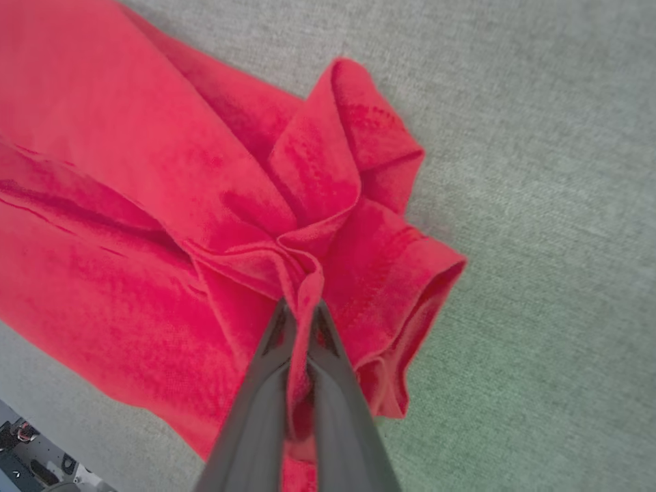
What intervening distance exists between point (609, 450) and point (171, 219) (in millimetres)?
166

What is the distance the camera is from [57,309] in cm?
14.5

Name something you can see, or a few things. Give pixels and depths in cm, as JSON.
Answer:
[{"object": "red hem", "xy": [393, 301], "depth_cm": 10.6}]

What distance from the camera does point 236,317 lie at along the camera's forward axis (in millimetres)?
115

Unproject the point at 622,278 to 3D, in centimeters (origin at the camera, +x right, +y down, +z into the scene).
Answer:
(9.2, 1.0, 11.1)

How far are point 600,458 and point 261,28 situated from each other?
19.0 centimetres

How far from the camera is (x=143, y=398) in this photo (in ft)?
0.444

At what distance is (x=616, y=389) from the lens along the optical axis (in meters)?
0.112

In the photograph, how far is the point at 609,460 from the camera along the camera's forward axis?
113 millimetres

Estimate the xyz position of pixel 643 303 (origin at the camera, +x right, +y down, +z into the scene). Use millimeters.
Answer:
(98, 18, 111)

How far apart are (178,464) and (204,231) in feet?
0.371

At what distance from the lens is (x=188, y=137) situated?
11.5cm

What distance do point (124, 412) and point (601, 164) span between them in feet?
0.709

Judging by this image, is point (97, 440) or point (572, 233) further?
point (97, 440)

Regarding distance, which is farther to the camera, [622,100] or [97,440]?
[97,440]

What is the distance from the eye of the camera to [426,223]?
11.8 centimetres

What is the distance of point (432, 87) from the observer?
11.7 centimetres
